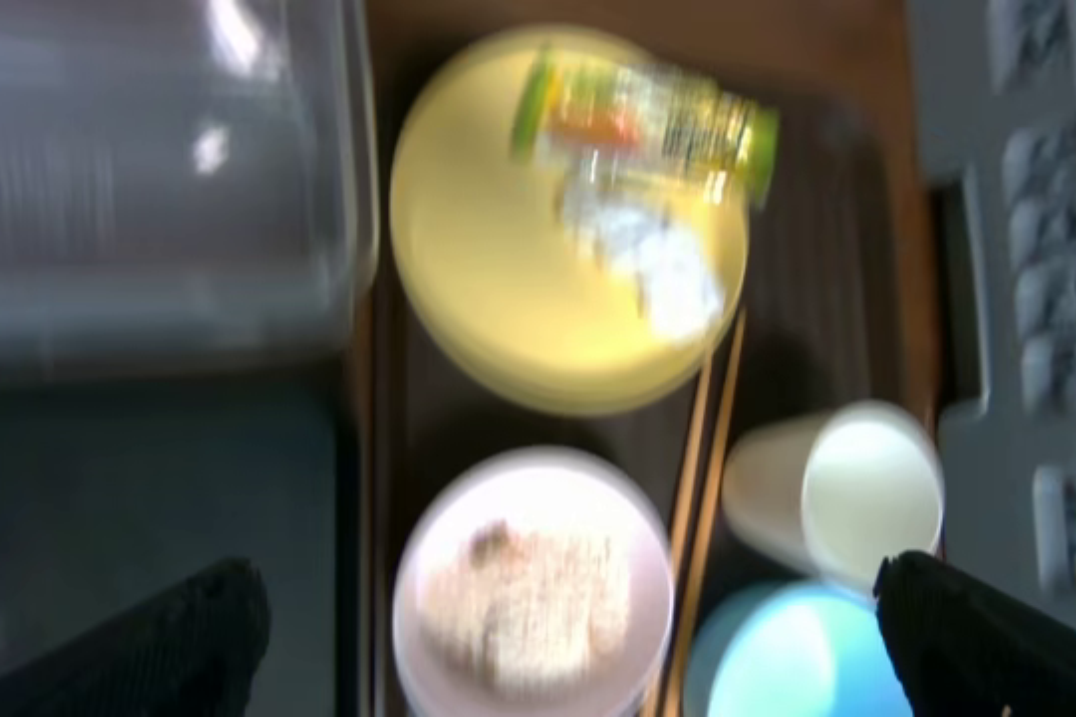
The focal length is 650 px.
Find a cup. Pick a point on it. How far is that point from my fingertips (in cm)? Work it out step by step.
Where the fingertips would meet: pixel (562, 588), depth ≈ 9.5 cm
Cup: pixel (831, 475), depth ≈ 29.6 cm
Forward = object depth − fingertip depth = 29.6 − 9.5 = 20.1 cm
Right of the fingertips ≈ 12.2 cm
Down from the fingertips ≈ 1.9 cm
Straight-line distance = √(forward² + right² + down²) = √(20.1² + 12.2² + 1.9²) = 23.6 cm
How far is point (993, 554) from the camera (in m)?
0.365
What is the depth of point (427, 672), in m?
0.262
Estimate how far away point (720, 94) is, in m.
0.377
